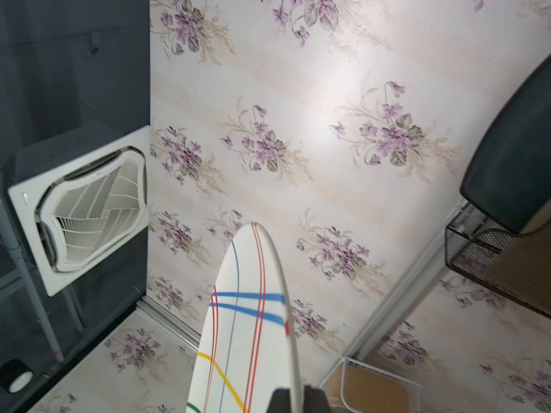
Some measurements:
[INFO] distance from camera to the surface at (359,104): 460 mm.
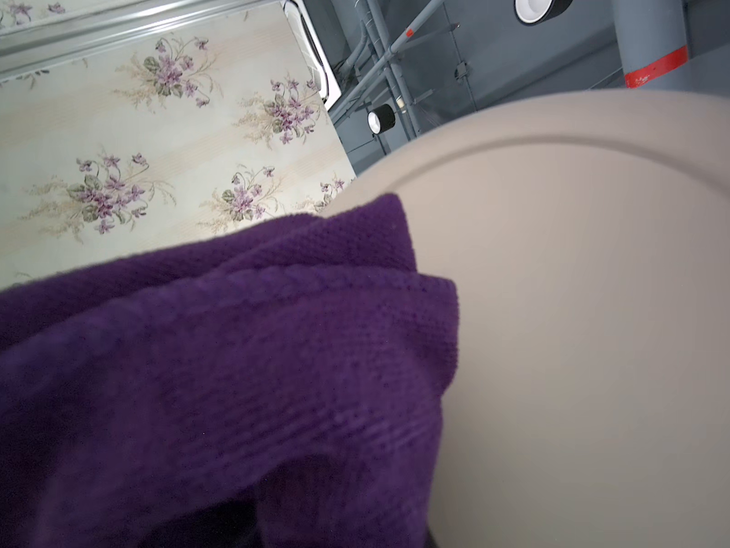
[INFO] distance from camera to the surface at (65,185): 509 mm.
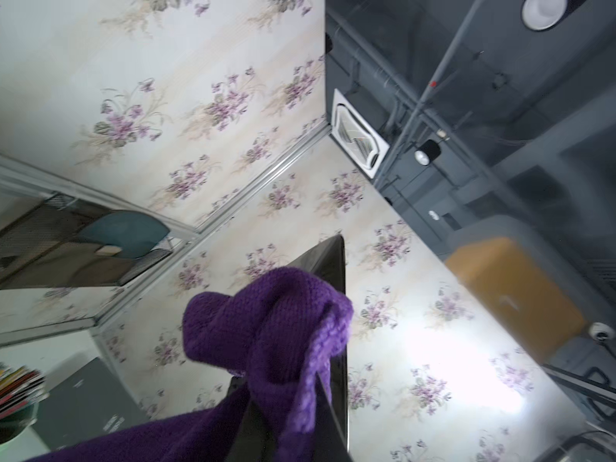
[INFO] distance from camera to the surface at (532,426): 734 mm.
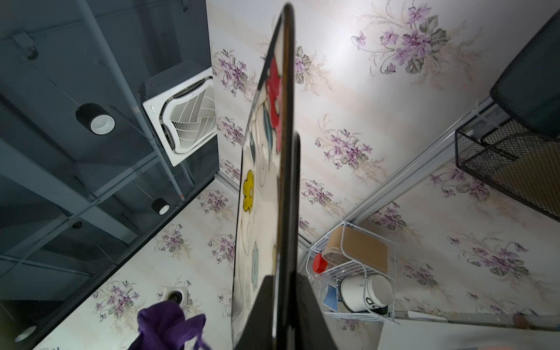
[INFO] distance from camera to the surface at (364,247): 516 mm.
